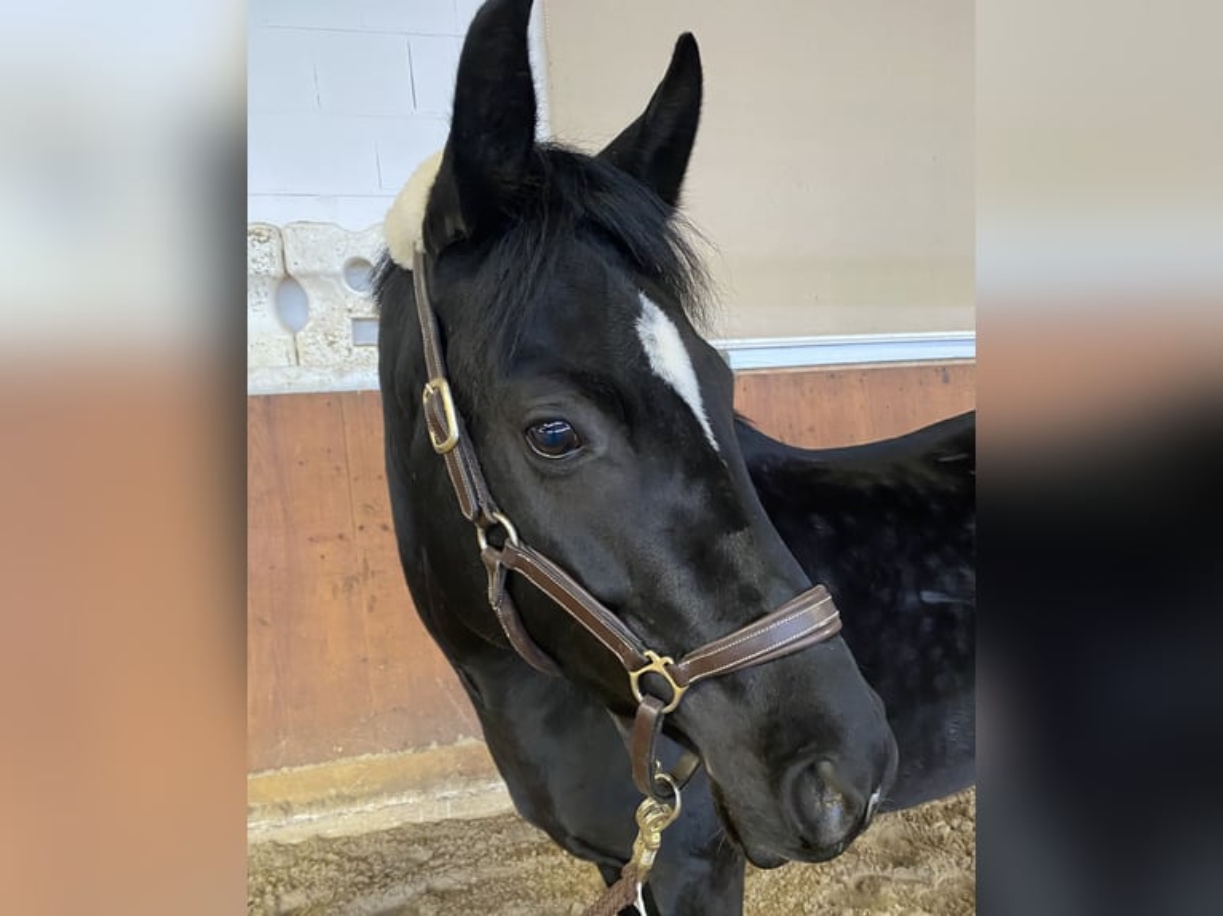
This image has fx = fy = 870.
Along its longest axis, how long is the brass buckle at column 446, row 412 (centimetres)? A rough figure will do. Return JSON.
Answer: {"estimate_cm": 6}
